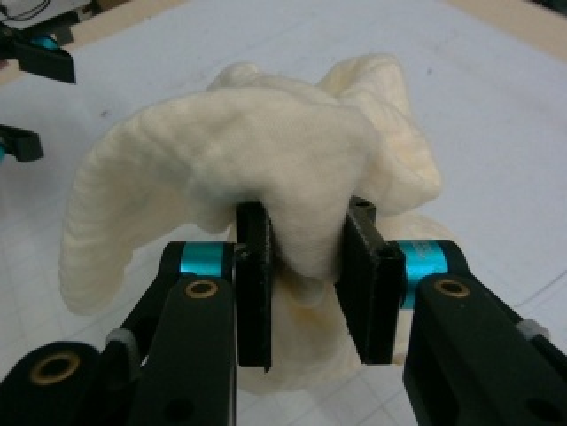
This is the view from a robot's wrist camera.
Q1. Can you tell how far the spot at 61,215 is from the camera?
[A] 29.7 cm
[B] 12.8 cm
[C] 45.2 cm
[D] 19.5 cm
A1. [A]

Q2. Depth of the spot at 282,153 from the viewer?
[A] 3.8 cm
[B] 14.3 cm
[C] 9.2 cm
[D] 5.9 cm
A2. [C]

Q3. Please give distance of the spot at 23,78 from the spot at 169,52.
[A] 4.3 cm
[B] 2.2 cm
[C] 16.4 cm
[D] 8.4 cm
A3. [C]

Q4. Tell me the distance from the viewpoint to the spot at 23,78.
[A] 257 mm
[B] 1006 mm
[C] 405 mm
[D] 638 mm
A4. [C]

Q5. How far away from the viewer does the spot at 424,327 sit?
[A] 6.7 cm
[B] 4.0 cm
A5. [A]

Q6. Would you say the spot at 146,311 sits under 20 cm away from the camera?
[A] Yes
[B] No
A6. [A]

